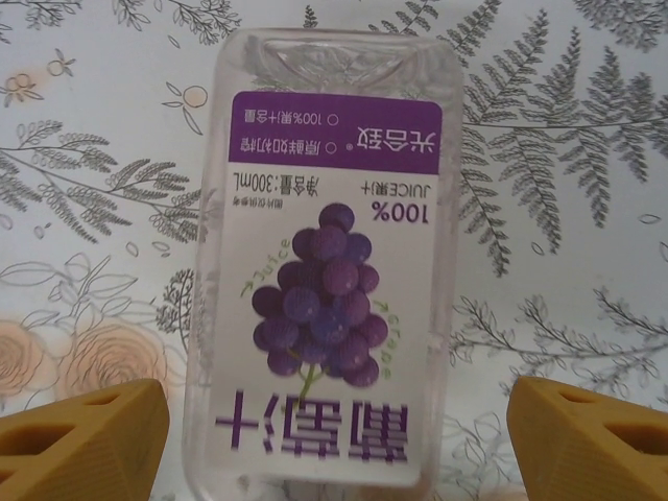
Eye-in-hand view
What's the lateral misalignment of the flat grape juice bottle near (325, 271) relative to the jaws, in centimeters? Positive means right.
-0.3
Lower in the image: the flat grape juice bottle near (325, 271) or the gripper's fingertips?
the gripper's fingertips
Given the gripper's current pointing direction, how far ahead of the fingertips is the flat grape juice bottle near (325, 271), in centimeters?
1.9
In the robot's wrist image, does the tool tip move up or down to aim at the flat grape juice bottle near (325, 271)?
up
